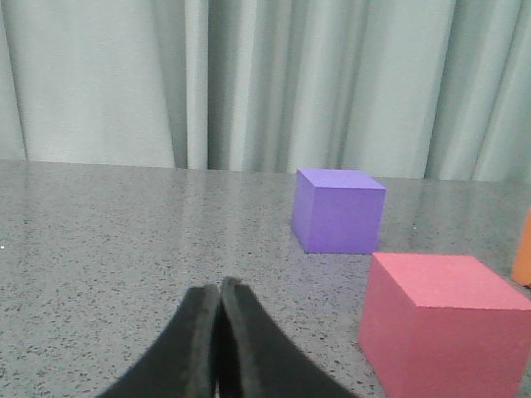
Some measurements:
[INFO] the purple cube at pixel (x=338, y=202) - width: 7.8 centimeters
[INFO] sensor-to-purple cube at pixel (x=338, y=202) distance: 40.0 centimeters
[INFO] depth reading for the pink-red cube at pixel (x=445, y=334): 22.5 centimeters
